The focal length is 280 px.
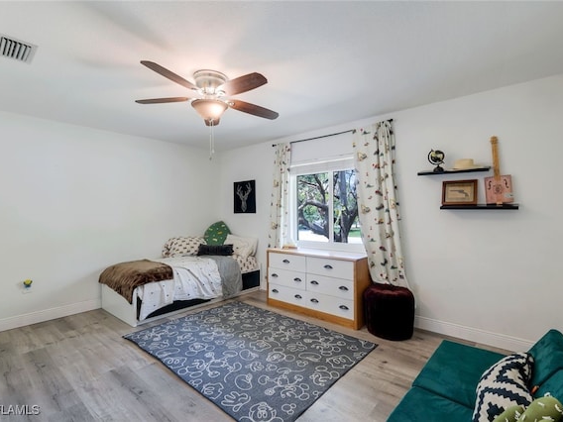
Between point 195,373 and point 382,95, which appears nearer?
point 195,373

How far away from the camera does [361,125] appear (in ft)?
11.5

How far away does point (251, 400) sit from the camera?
1.97 m

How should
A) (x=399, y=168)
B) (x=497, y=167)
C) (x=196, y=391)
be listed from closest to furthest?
(x=196, y=391) < (x=497, y=167) < (x=399, y=168)

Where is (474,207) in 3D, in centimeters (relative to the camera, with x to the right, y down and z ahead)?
(185, -3, 263)

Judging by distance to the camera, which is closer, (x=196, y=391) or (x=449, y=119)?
(x=196, y=391)

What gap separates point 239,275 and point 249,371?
207 cm

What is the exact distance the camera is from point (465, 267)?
9.17ft

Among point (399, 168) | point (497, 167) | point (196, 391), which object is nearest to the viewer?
point (196, 391)

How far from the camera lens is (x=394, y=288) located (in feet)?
9.98

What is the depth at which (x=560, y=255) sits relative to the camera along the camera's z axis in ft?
7.72

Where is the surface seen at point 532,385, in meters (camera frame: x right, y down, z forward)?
(1.13, 0.79, 1.23)

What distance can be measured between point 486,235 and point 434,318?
102cm

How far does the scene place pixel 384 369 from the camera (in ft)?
7.55

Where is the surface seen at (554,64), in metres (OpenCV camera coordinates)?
(2.18, -1.17, 2.18)

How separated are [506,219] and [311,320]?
2.28 metres

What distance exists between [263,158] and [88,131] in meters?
2.46

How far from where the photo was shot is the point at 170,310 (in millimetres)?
3585

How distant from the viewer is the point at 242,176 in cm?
503

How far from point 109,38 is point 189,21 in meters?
0.60

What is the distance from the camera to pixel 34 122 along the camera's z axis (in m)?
3.46

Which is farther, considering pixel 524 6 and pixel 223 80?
pixel 223 80

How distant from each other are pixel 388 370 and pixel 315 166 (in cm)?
266
